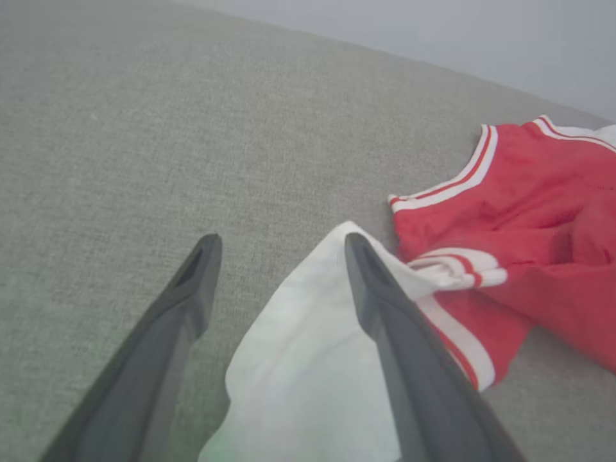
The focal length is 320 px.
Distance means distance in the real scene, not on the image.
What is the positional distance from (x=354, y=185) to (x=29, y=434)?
0.629 ft

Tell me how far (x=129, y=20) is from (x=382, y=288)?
344 millimetres

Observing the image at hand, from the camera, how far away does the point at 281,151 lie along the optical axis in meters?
0.206

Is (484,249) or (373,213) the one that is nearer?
(484,249)

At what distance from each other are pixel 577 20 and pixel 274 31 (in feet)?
1.706

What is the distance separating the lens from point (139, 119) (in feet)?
0.637

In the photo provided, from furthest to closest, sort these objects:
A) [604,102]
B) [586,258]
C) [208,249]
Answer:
1. [604,102]
2. [586,258]
3. [208,249]

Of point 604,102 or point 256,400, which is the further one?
point 604,102

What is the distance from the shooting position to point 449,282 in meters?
0.141

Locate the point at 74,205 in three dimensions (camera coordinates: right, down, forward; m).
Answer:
(-0.118, -0.013, 0.151)

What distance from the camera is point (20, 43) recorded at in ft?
0.729

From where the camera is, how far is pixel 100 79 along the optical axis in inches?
8.31

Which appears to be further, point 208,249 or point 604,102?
point 604,102

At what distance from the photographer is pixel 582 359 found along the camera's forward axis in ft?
0.574

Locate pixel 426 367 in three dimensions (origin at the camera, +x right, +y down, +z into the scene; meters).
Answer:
(0.023, 0.027, 0.064)

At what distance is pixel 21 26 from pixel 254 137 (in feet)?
0.788

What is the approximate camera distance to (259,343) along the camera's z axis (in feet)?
0.447

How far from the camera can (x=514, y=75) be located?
1.850ft

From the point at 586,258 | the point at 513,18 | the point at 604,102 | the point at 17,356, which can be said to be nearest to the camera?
the point at 17,356

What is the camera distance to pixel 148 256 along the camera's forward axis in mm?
146

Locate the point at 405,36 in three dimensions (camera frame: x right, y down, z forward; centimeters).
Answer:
(16.2, -32.6, 51.5)

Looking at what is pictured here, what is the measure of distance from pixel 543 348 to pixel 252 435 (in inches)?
6.24

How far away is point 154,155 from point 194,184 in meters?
0.032
